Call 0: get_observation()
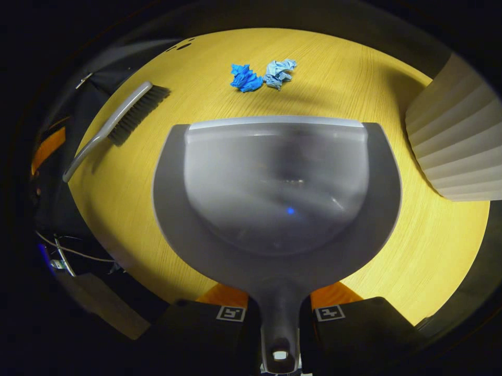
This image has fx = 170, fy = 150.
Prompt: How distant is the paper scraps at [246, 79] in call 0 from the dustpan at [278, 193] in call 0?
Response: Roughly 18.1 centimeters in a straight line.

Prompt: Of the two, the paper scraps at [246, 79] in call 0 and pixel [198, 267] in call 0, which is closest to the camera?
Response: Pixel [198, 267] in call 0 is closest.

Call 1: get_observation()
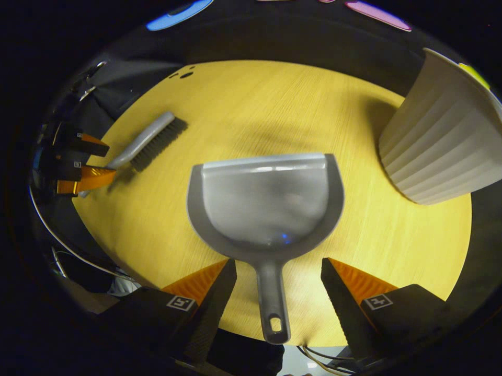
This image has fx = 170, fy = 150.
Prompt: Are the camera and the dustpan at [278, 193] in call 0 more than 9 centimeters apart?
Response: yes

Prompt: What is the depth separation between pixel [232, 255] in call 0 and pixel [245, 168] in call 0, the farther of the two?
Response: About 2.4 centimeters.

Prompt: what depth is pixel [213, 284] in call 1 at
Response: Approximately 9.7 centimeters.

